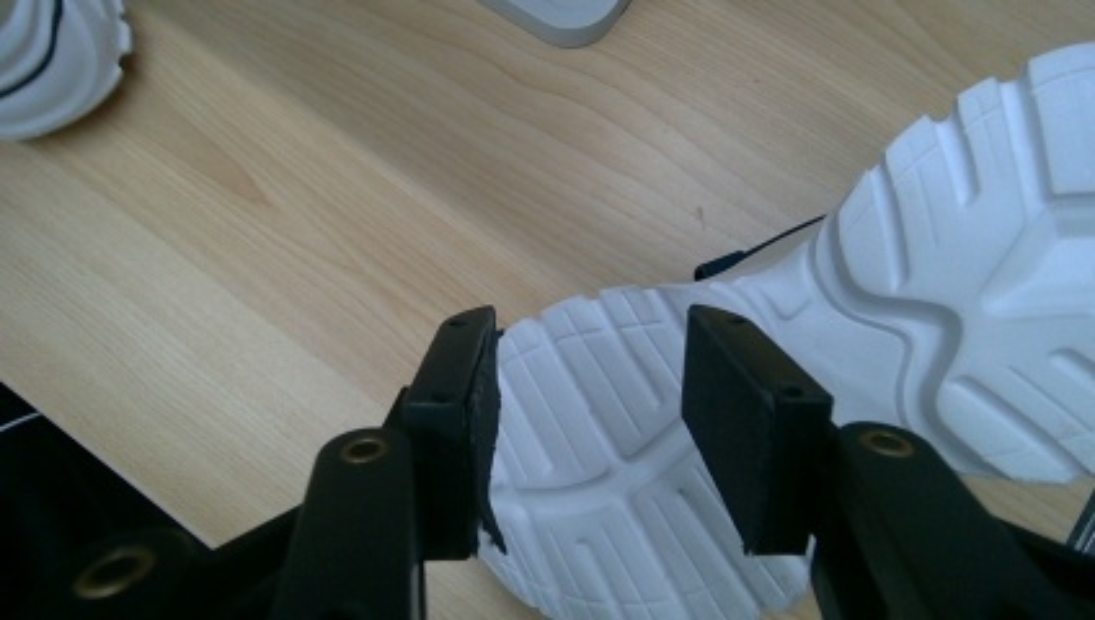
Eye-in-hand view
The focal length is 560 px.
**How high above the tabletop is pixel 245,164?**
Its height is 0.0 centimetres.

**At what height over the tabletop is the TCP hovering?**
The tips are 11.3 centimetres up.

